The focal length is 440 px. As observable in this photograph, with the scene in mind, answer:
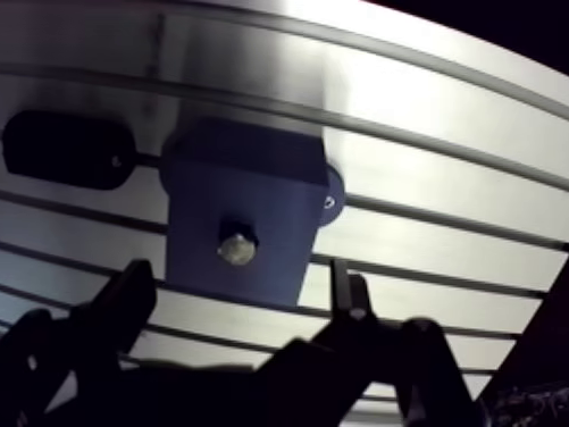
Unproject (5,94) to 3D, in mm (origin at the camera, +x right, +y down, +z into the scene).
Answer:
(-196, -83, 250)

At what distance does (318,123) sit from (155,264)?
158 mm

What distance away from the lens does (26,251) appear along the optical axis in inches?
12.57

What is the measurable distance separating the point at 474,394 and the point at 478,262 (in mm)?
173

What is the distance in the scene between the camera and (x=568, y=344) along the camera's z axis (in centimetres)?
168.3

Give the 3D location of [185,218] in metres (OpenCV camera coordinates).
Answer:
(-0.049, 0.002, 0.213)

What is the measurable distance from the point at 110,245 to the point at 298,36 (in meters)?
0.20

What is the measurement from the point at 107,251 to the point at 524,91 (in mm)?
316

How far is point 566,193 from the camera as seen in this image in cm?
27.1

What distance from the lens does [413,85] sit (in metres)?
0.24

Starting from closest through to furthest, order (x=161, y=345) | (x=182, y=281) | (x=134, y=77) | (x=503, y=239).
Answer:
(x=182, y=281) → (x=134, y=77) → (x=503, y=239) → (x=161, y=345)

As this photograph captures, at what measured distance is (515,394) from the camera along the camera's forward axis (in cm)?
173.5

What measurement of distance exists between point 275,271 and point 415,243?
120 millimetres

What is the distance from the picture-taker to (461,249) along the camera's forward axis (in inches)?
11.73

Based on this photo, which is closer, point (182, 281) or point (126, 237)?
point (182, 281)

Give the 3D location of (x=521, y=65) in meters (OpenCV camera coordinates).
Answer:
(0.146, -0.094, 0.230)

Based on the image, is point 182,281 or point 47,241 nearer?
point 182,281

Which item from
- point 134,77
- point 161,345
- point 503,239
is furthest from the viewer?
point 161,345

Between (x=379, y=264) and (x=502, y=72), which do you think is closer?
(x=502, y=72)

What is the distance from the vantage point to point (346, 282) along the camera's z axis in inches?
5.80

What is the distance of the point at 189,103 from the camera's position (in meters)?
0.25

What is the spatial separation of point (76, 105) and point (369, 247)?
0.22 meters

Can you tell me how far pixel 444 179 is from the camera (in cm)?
27.2
